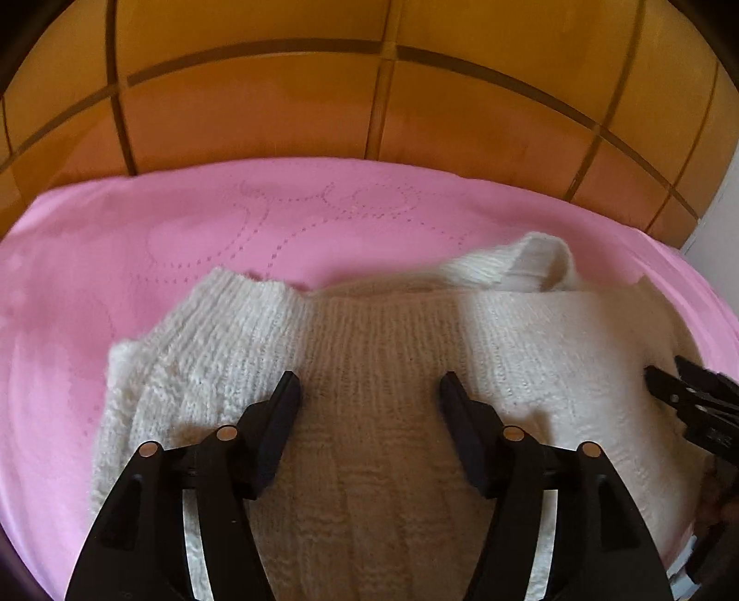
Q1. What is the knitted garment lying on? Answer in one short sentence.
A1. The knitted garment is lying on a pink cloth.

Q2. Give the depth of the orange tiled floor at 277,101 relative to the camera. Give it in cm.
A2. 27.5 cm

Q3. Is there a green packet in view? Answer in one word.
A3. No

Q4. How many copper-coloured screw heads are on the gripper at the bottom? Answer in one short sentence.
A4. There are four copper-coloured screw heads.

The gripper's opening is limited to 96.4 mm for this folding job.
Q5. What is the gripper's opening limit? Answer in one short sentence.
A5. The gripper's opening limit is 96.4 mm.

